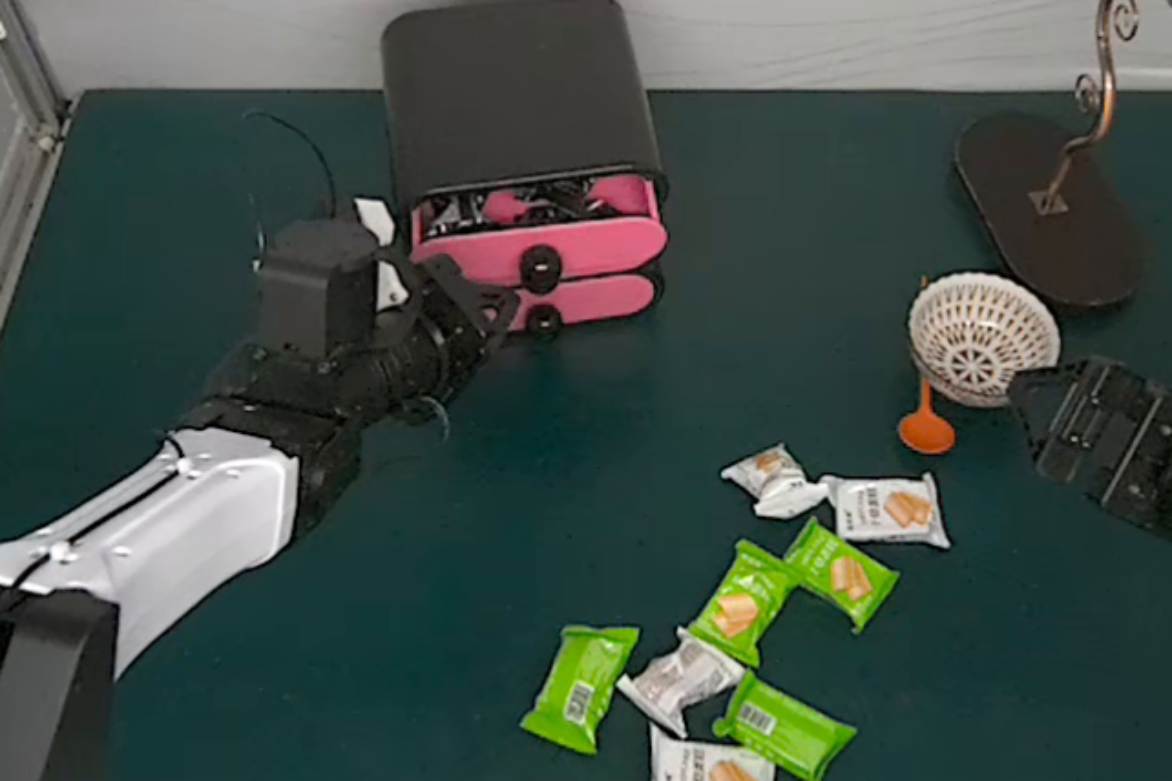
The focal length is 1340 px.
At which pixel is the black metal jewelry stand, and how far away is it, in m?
(1076, 250), 1.110 m
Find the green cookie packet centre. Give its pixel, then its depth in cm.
(738, 615), 90.7 cm
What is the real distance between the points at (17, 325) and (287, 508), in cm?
54.3
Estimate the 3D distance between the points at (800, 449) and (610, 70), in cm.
32.9
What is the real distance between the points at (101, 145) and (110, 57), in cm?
8.6
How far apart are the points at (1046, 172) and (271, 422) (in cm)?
70.7
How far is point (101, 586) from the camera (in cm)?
50.0
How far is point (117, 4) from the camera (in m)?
1.183
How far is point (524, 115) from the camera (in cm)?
101.2
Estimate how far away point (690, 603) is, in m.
0.916
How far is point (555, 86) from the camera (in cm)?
103.7
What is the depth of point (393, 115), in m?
1.010
